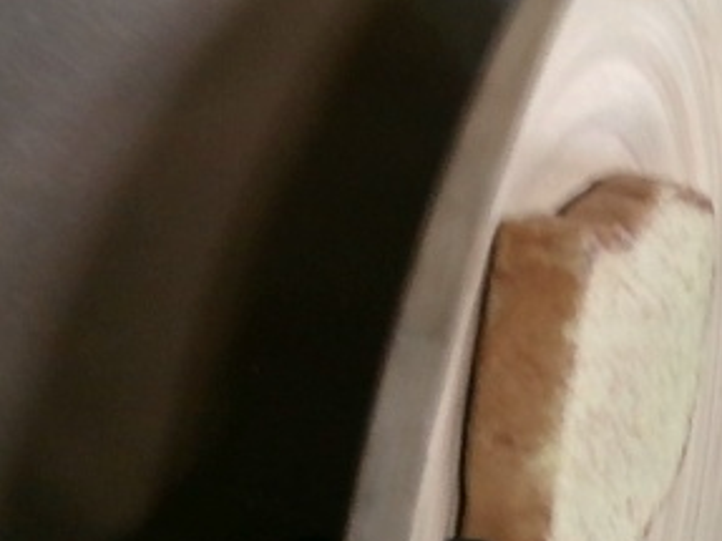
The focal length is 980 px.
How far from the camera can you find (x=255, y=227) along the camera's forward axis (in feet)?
0.506

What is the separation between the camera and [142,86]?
130 mm

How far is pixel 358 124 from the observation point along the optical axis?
177 millimetres

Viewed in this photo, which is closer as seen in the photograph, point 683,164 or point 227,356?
point 227,356

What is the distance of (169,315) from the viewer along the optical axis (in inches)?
5.51

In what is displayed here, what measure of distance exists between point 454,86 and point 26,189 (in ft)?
0.374

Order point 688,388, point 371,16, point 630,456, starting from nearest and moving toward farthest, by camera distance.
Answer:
point 371,16, point 630,456, point 688,388

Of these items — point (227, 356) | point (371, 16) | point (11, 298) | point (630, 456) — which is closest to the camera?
point (11, 298)

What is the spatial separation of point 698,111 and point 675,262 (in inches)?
2.66

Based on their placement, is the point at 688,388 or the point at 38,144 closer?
the point at 38,144

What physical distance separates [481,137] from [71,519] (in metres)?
0.073

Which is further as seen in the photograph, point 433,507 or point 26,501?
point 433,507

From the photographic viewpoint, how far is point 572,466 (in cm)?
19.4

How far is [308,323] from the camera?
0.171m

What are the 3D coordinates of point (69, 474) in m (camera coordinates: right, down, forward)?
(-0.037, 0.026, 0.128)

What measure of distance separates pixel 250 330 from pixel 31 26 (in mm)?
60

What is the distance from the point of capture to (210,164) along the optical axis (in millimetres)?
143

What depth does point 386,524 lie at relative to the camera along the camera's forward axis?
111 mm

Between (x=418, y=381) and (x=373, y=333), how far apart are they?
0.077 m

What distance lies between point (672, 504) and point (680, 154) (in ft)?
0.394

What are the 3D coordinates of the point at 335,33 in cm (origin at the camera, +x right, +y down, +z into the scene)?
(-0.4, -4.0, 16.7)

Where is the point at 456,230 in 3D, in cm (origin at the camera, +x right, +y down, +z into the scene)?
(1.2, -0.5, 12.0)

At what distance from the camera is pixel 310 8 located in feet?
0.523
